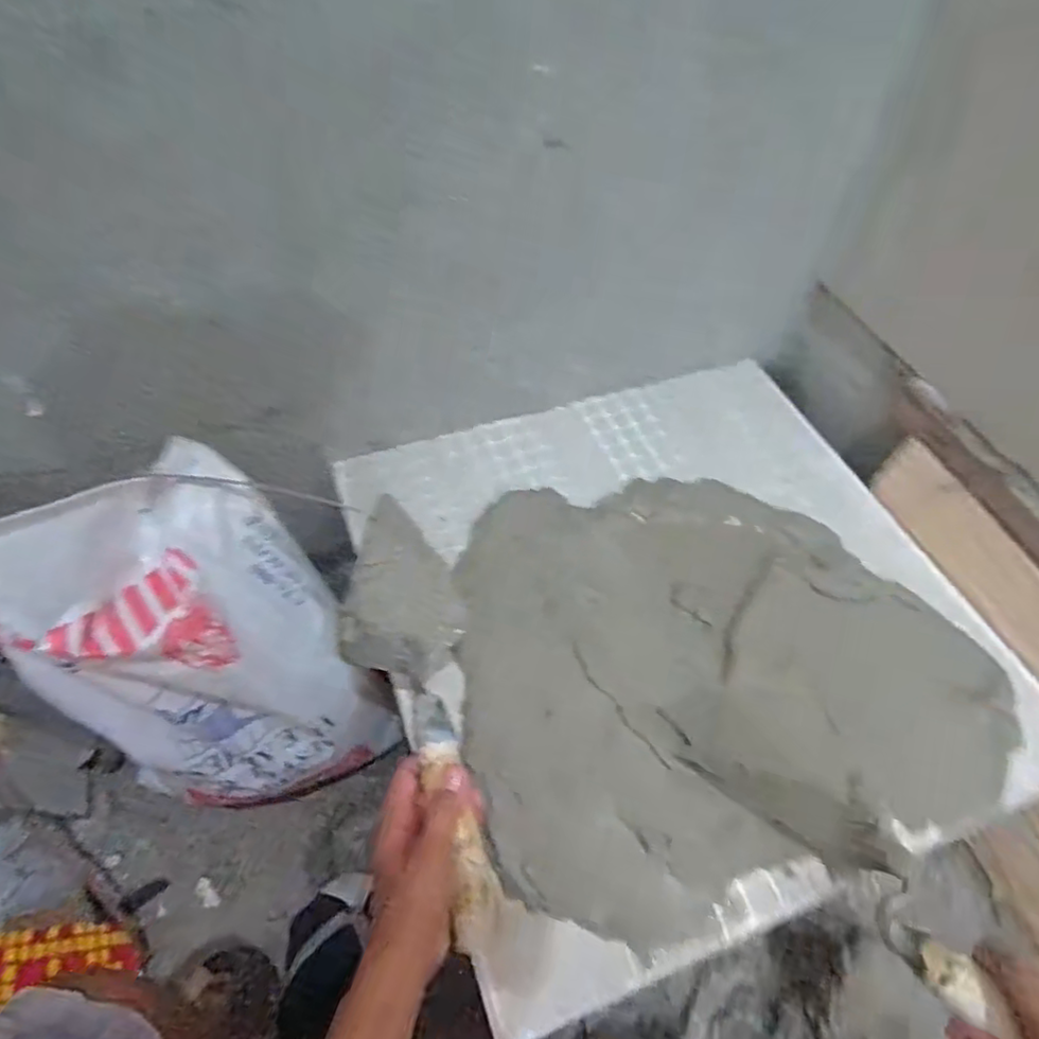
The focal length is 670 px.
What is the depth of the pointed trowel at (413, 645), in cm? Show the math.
Opposite edges: (398, 505), (458, 952)
Real span ≈ 37.1 cm
Apparent span = √((458 − 398)² + (952 − 505)²) = 451 px
Depth = focal length × real span / apparent span = 670 × 37.1 / 451 = 55.1 cm
